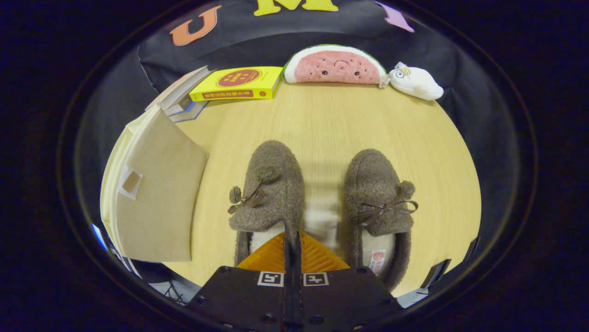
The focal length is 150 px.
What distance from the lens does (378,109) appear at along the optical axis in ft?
1.023

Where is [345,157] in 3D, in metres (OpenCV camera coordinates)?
(0.080, -0.021, 0.243)

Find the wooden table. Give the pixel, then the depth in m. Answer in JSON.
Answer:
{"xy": [322, 124], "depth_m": 0.288}

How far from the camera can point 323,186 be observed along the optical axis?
8.53 inches

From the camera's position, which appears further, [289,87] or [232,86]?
[289,87]

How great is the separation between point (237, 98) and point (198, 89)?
151mm

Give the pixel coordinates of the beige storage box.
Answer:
(156,203)

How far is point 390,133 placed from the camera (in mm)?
270

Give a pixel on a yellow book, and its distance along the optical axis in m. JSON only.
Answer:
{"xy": [239, 84], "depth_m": 0.323}

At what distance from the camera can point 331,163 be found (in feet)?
0.781

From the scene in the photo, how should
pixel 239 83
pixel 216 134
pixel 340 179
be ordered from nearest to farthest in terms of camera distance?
pixel 340 179 → pixel 216 134 → pixel 239 83

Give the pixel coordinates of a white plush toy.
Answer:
(416, 81)

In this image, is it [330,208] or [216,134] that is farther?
[216,134]

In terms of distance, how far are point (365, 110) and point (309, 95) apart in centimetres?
15.0

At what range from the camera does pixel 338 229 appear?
0.180 meters

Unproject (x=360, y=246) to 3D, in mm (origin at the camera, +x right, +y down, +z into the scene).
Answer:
(69, 99, 132)

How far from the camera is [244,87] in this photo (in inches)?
12.38

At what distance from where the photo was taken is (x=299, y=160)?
0.243 m

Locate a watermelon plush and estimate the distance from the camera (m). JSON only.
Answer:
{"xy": [335, 65], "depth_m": 0.297}

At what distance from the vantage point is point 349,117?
0.298 m

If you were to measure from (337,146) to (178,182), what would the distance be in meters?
0.276

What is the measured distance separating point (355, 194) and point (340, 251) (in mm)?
93
